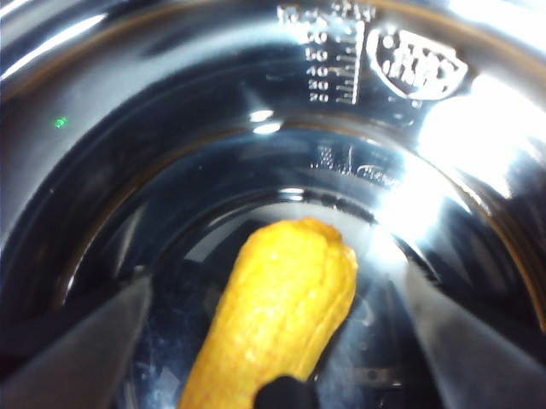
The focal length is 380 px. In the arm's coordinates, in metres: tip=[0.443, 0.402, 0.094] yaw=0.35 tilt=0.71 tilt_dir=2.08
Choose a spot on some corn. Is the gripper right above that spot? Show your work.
Corn: pixel (278, 320)
Going straight down, the gripper lands at: (279, 277)
Gap right in the picture ≈ 0.002 m
Gap up in the picture ≈ -0.015 m
Picture right, in the arm's axes = (cos(yaw), sin(yaw)) = (cos(0.35), sin(0.35)) = (0.939, 0.343)
Picture up, in the arm's axes = (-sin(yaw), cos(yaw)) = (-0.343, 0.939)
Move = gap right × picture right + gap up × picture up = 0.002 × (0.939, 0.343) + (-0.015) × (-0.343, 0.939) = (0.007, -0.013) m
Target = tip + move = (0.443, 0.402) + (0.007, -0.013) = (0.450, 0.389) m
Length of the move = √(0.007² + (-0.013)²) = 0.015 m
Lined up (within 0.02 m)? 0.015 < 0.02, so yes
